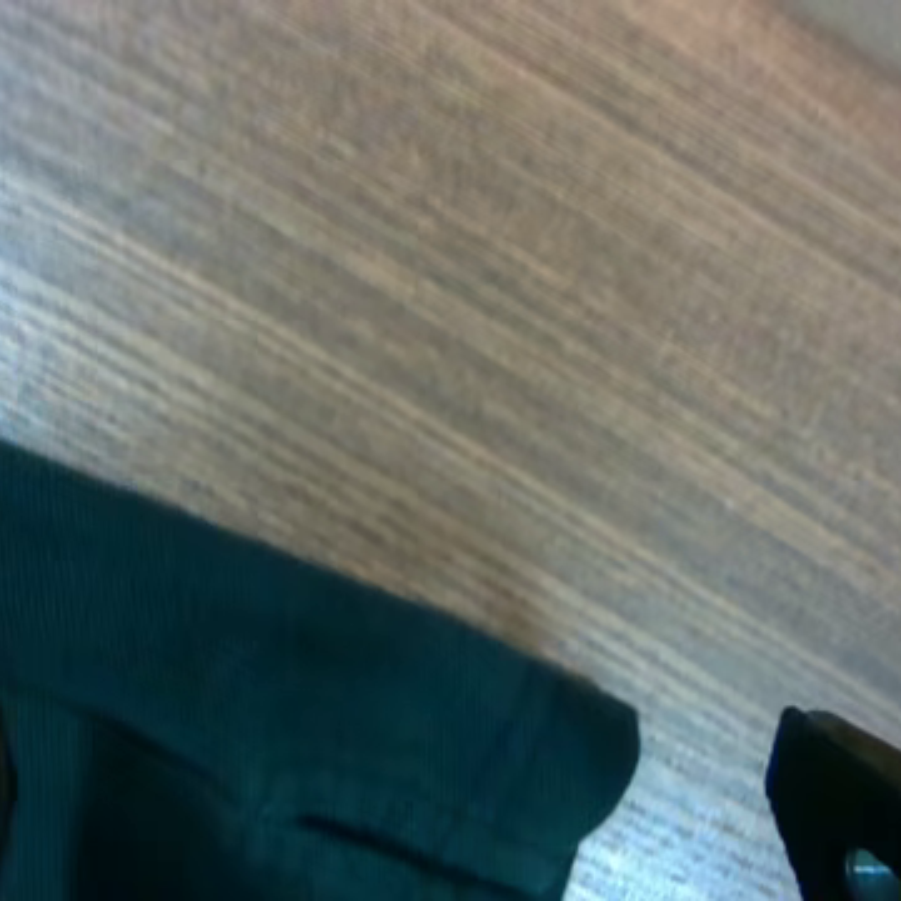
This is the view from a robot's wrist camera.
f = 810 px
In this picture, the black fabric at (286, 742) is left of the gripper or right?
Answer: For the black fabric at (286, 742), it's left.
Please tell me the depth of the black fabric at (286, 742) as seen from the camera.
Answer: I'd estimate 122 mm.
